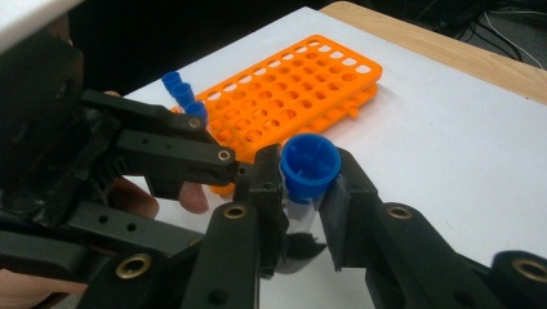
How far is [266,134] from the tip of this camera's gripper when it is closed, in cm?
17.6

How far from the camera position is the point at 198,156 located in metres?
0.123

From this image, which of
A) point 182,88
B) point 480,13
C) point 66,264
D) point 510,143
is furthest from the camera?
point 480,13

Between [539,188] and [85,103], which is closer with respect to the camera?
[85,103]

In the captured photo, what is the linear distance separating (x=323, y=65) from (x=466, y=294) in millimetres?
343

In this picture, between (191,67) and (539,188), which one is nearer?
(539,188)

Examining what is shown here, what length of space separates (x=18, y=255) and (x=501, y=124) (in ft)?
1.334

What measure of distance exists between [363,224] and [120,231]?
0.266 ft

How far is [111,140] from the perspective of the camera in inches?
4.69

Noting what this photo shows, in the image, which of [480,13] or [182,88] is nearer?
[182,88]

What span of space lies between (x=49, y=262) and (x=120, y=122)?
0.065 metres

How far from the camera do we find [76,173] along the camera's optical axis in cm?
10.4

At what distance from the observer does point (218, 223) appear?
0.066 m

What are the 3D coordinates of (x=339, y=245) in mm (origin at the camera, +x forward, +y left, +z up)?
(79, -19, -26)

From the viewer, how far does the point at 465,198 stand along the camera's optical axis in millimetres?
263

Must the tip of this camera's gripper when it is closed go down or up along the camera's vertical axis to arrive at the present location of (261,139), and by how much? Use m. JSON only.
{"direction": "up", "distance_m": 0.021}

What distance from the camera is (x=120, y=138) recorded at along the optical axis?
0.391 feet

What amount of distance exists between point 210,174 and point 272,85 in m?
0.225

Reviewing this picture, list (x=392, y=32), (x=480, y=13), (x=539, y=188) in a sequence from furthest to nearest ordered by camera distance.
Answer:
(x=480, y=13) → (x=392, y=32) → (x=539, y=188)

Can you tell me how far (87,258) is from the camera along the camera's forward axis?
9.3cm

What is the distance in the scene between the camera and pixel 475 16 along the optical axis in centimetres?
146.3

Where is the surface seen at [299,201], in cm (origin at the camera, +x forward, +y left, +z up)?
(9.4, -0.9, -1.6)

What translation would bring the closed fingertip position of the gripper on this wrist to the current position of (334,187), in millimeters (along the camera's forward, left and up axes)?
(-28, -10, -3)

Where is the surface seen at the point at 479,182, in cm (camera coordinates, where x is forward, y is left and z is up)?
(27.2, -20.2, -2.8)

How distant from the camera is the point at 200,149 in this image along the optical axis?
12.5 centimetres

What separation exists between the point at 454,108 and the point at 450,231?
0.162 metres

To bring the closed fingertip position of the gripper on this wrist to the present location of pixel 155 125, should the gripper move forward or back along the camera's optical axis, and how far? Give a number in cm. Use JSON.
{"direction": "forward", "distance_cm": 2.0}
